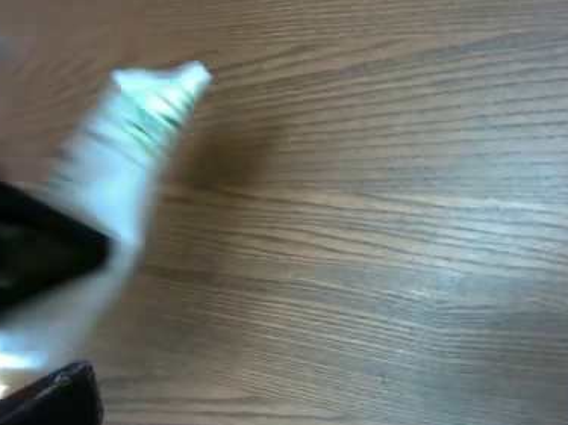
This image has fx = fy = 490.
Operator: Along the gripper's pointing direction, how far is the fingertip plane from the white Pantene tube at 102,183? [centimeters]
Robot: 17.6 cm
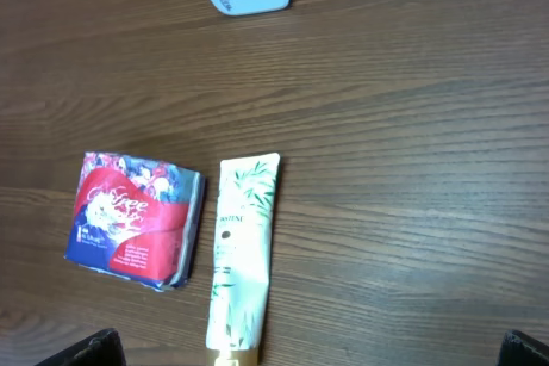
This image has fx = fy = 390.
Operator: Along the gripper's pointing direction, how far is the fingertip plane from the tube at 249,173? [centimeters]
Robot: 29.0 cm
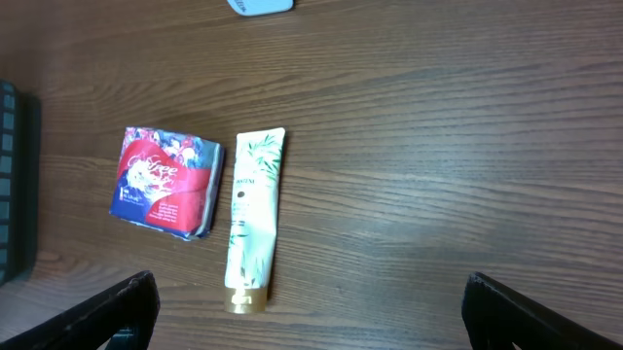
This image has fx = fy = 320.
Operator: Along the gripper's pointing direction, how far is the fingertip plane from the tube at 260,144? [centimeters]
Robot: 29.0 cm
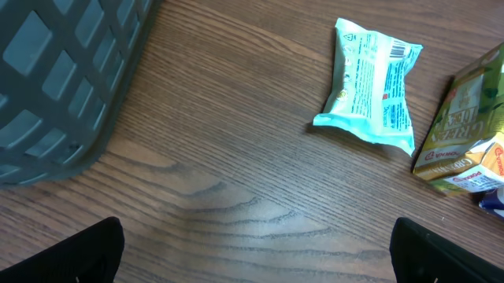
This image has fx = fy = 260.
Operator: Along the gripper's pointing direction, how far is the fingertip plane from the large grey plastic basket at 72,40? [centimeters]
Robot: 6.0 cm
